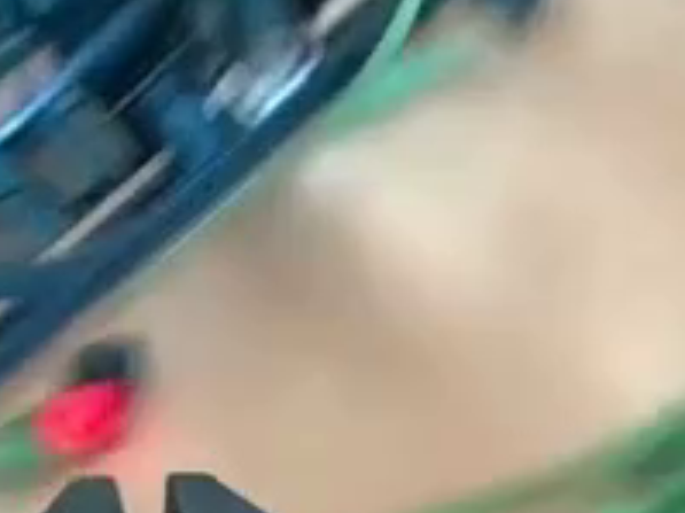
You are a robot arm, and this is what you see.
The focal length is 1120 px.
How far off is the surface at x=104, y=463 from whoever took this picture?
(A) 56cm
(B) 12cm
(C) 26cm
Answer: A
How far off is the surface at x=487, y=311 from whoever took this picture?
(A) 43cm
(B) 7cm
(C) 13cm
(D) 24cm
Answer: A
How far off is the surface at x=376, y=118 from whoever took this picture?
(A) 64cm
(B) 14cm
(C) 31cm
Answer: A
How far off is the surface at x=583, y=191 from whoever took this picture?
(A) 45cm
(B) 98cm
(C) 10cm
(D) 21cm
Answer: A
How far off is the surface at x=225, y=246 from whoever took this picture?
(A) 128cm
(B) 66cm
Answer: B
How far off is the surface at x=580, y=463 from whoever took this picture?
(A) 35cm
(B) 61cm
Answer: A
